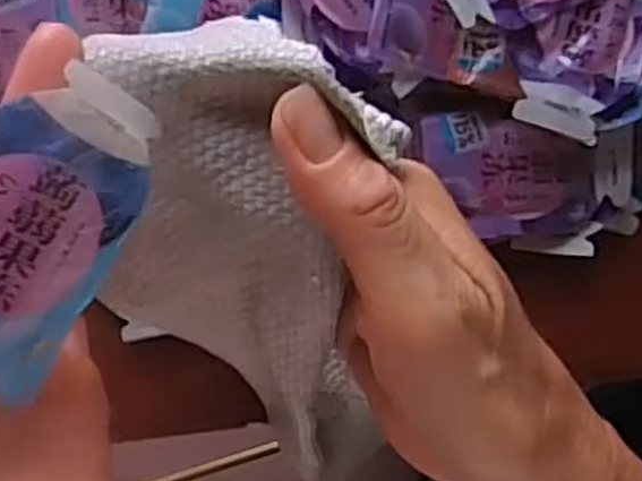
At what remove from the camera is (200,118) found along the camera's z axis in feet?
0.683

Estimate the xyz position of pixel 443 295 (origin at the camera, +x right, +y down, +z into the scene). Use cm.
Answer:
(2.7, 1.2, 19.6)

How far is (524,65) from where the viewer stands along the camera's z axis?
12.28 inches

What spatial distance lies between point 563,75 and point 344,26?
7.8 cm

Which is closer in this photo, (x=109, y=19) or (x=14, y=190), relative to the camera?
(x=14, y=190)

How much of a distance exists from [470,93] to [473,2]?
0.101 ft

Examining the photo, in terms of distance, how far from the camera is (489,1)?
0.308 metres

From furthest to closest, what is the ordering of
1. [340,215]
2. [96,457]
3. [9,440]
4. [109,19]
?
1. [109,19]
2. [96,457]
3. [9,440]
4. [340,215]

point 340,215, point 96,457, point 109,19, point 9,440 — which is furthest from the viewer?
point 109,19

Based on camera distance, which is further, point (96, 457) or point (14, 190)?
point (96, 457)

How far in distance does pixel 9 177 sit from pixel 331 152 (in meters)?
0.073

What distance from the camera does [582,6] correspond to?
316 millimetres

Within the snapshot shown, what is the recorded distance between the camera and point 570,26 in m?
0.315

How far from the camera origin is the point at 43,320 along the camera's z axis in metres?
0.209

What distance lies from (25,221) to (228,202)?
49 millimetres

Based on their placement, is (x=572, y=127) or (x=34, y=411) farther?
(x=572, y=127)

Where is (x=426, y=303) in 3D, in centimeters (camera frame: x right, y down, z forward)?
(2.3, 1.4, 19.6)

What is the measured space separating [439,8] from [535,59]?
0.038m

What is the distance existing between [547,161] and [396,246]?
0.144 metres

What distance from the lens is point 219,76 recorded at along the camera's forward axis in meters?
0.200

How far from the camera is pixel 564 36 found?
1.030ft

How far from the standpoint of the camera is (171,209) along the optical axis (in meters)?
0.222

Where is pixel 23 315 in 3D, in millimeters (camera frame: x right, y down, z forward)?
(-72, 18, 205)
